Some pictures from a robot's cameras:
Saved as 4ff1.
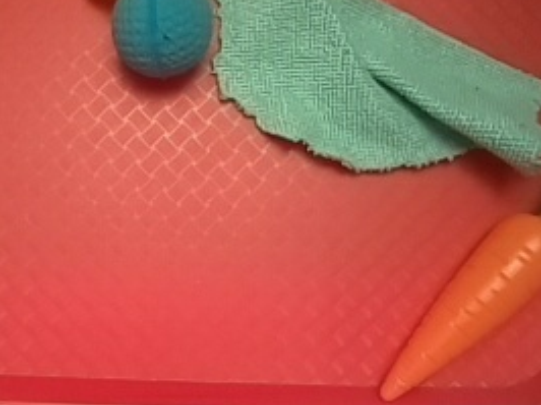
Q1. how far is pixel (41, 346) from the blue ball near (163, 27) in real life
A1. about 141mm

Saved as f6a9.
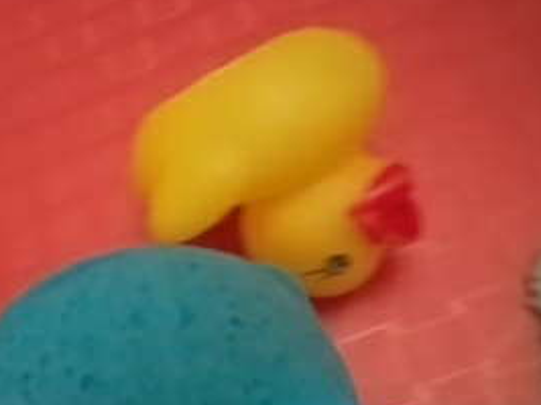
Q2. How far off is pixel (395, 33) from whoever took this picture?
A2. about 116mm

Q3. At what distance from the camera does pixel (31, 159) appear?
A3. about 112mm

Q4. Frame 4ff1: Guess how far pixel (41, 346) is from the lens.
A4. about 271mm

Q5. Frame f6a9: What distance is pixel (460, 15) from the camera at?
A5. about 117mm

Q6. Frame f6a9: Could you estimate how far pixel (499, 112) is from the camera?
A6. about 110mm

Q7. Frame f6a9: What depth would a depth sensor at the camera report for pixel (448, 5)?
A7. about 117mm

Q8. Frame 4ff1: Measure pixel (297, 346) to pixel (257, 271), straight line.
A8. about 36mm

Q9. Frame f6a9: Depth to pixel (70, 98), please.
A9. about 116mm

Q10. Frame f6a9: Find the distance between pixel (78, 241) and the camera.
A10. about 108mm

